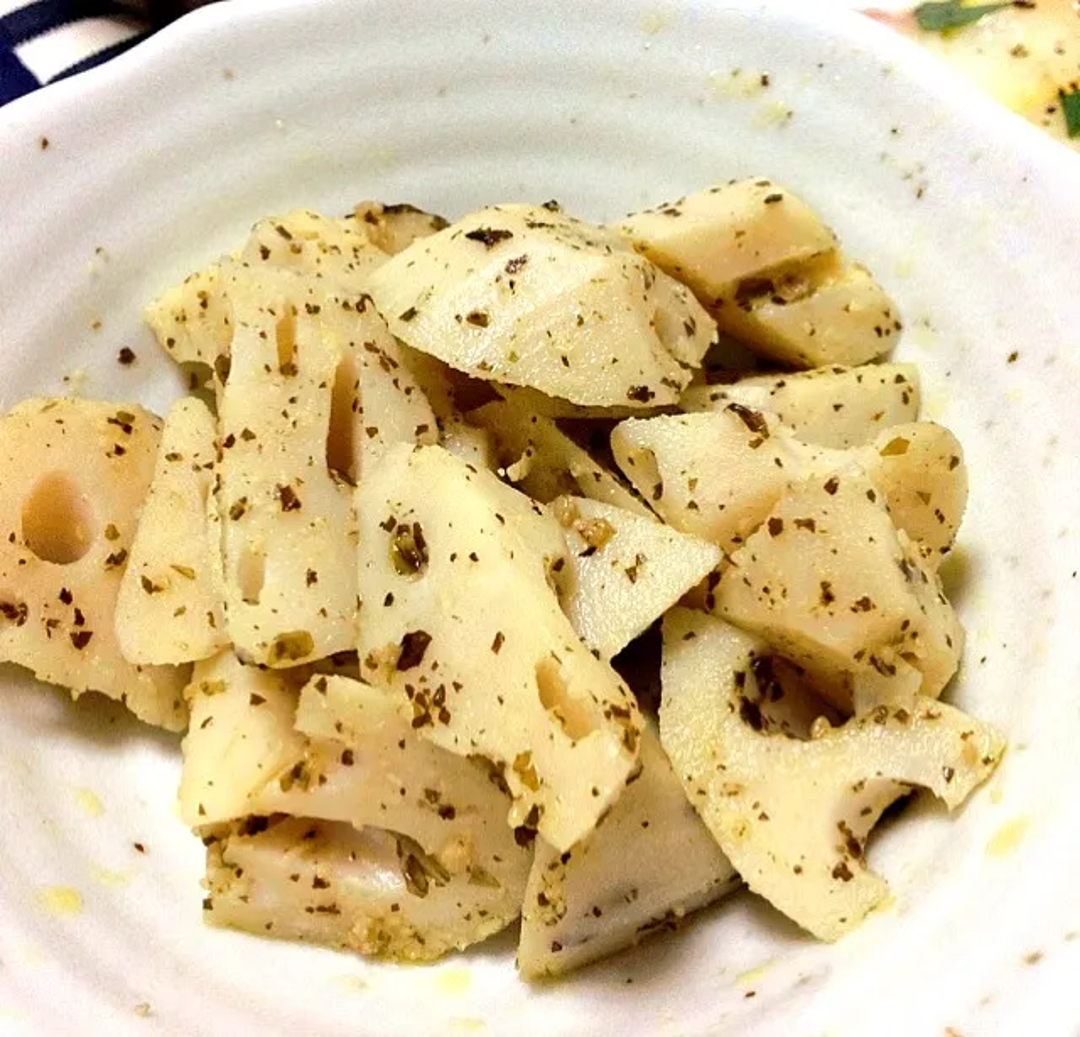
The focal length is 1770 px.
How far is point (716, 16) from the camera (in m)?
0.224
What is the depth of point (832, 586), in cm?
18.4
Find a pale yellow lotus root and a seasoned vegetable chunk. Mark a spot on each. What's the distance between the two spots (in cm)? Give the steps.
Pale yellow lotus root: at (770, 274), depth: about 21.8 cm
Seasoned vegetable chunk: at (490, 639), depth: about 17.7 cm
Gap in the image plane: about 5.4 cm
Depth gap = 21.8 - 17.7 = 4.1 cm
Distance = sqrt(gap in the image plane^2 + depth gap^2) = sqrt(5.4^2 + 4.1^2) = 6.8 cm
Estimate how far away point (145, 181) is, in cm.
22.0
